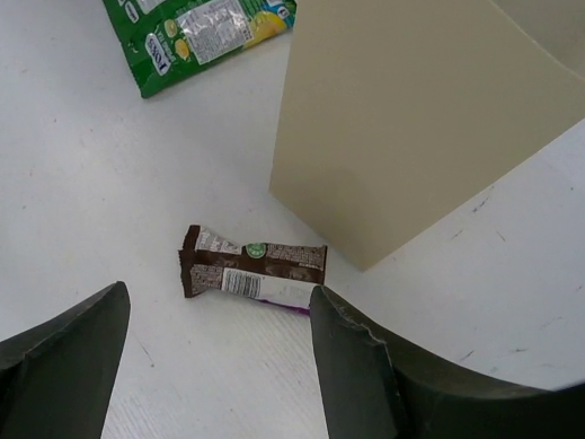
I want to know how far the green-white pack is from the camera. 16.3 inches
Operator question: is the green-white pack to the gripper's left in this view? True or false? True
